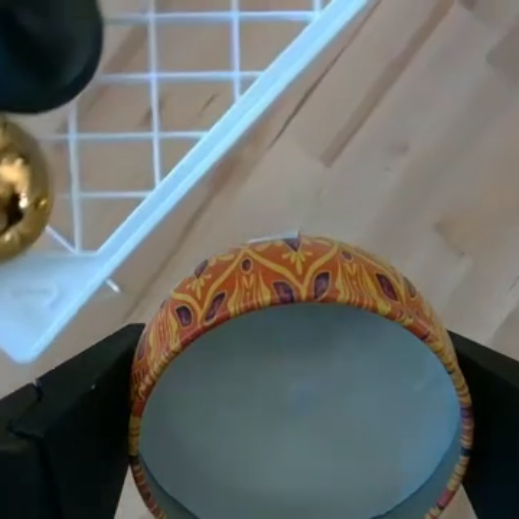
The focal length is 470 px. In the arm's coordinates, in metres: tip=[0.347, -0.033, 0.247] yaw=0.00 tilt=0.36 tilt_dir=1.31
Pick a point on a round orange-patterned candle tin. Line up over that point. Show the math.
Round orange-patterned candle tin: pixel (302, 417)
Going straight down, the gripper lands at: (286, 345)
Error right in the picture ≈ -0.001 m
Error up in the picture ≈ -0.010 m
Picture right, in the arm's axes = (cos(yaw), sin(yaw)) = (cos(0.00), sin(0.00)) = (1.000, 0.000)
Picture up, in the arm's axes = (-sin(yaw), cos(yaw)) = (0.000, 1.000)
Move = error right × picture right + error up × picture up = -0.001 × (1.000, 0.000) + (-0.010) × (0.000, 1.000) = (-0.001, -0.010) m
Target = tip + move = (0.347, -0.033) + (-0.001, -0.010) = (0.346, -0.043) m
Length of the move = √((-0.001)² + (-0.010)²) = 0.010 m
Lined up before the move (within 0.02 m)? 0.010 < 0.02, so yes
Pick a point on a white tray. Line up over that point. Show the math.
White tray: pixel (19, 300)
Going straight down, the gripper lands at: (286, 345)
Error right in the picture ≈ -0.096 m
Error up in the picture ≈ 0.004 m
Picture right, in the arm's axes = (cos(yaw), sin(yaw)) = (cos(0.00), sin(0.00)) = (1.000, 0.000)
Picture up, in the arm's axes = (-sin(yaw), cos(yaw)) = (0.000, 1.000)
Move = error right × picture right + error up × picture up = -0.096 × (1.000, 0.000) + 0.004 × (0.000, 1.000) = (-0.096, 0.004) m
Target = tip + move = (0.347, -0.033) + (-0.096, 0.004) = (0.251, -0.029) m
Length of the move = √((-0.096)² + 0.004²) = 0.096 m
Lined up before the move (within 0.02 m)? 0.096 ≥ 0.02, so no
